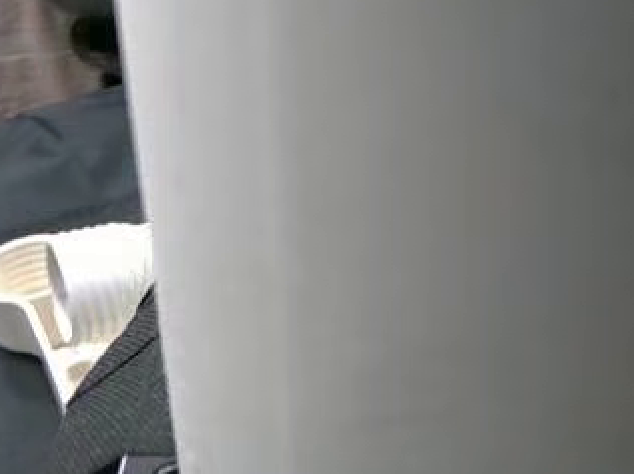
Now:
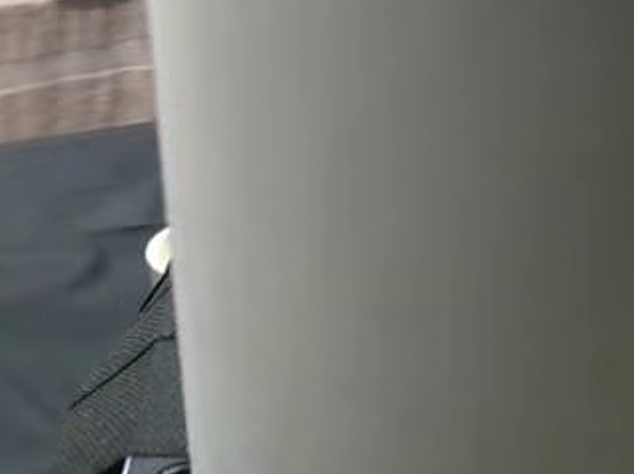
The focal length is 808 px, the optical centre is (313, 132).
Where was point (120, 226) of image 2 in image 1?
out of view
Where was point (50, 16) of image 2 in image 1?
out of view
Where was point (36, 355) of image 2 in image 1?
out of view
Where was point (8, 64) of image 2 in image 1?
out of view
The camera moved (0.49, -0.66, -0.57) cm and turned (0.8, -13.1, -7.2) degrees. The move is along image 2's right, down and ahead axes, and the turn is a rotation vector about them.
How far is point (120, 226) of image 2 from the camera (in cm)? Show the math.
Same point in image 1: out of view, so can't triangulate
Depth by eye ~ 51.3 cm
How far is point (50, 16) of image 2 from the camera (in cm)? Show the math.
Same point in image 1: out of view, so can't triangulate
Depth by eye ~ 100.3 cm
